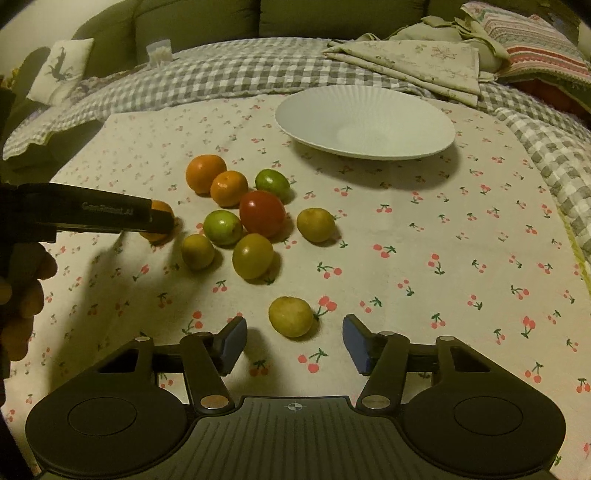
Input: please estimate depth for the lone yellow fruit at [290, 316]
A: 12.9in B: 6.1in
Output: B
Input: The lone yellow fruit at [290, 316] to the empty white plate at [365, 122], how far?
A: 18.1in B: 7.2in C: 28.8in D: 11.4in
Output: D
Input: More than 4in between the camera and the spot at [342, 212]?
A: Yes B: No
Output: A
Input: Is the empty white plate at [365, 122] less than 5.3in from the camera?
A: No B: Yes
Output: A
Input: What's the depth of the spot at [271, 117] in this frame?
A: 10.2in B: 14.8in
Output: B
